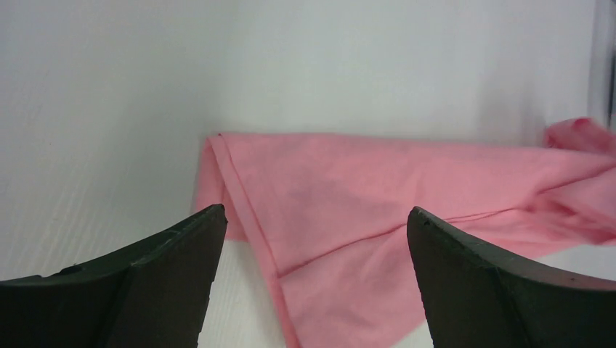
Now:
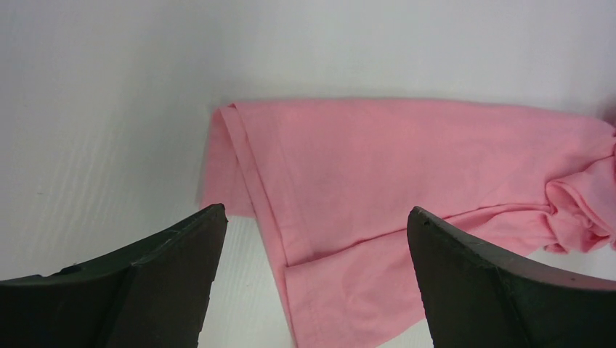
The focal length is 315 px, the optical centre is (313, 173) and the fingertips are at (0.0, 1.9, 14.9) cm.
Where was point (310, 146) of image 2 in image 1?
[291, 168]
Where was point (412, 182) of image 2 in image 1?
[389, 194]
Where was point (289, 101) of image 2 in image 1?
[270, 132]
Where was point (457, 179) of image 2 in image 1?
[435, 192]
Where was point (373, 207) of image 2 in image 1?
[354, 216]
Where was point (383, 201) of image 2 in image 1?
[363, 211]
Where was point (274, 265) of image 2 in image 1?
[265, 274]
